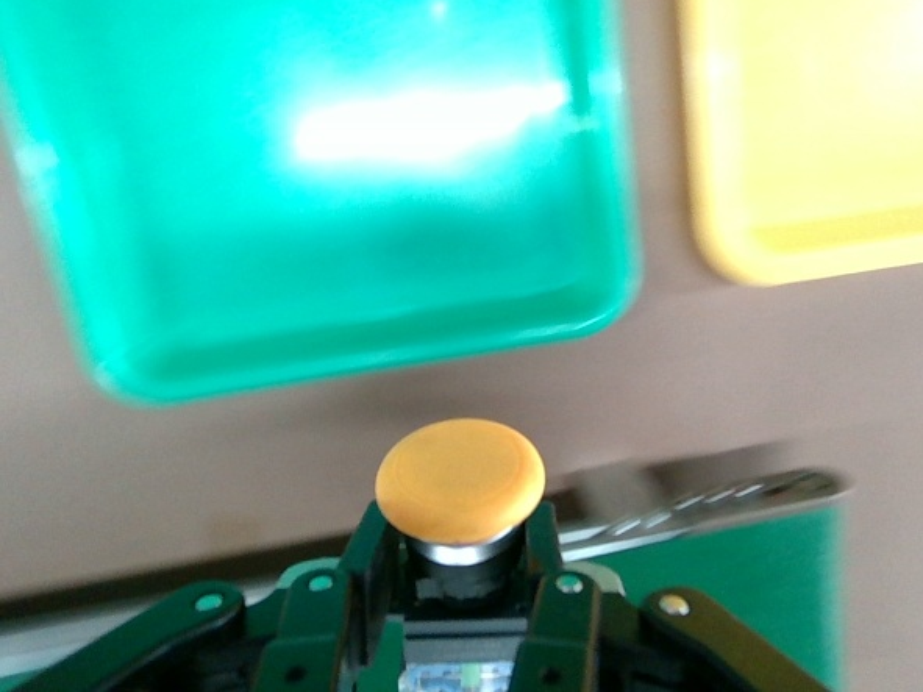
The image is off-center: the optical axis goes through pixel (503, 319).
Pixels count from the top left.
Give the 3D coordinates of the yellow button relative to the camera origin, in centimetres, with the axis convention x forward, y left, z up.

13.9, 0.9, -3.7

